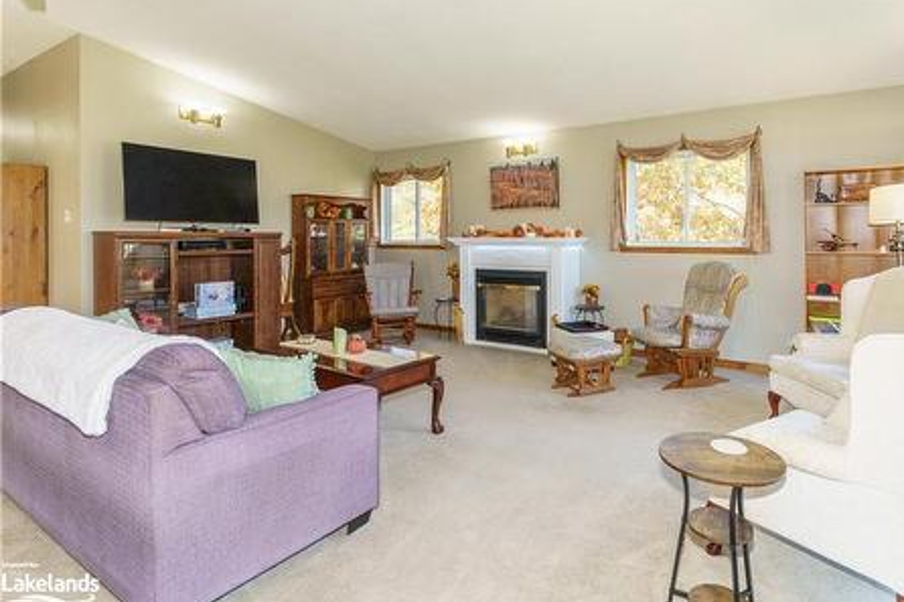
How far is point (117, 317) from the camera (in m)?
3.11
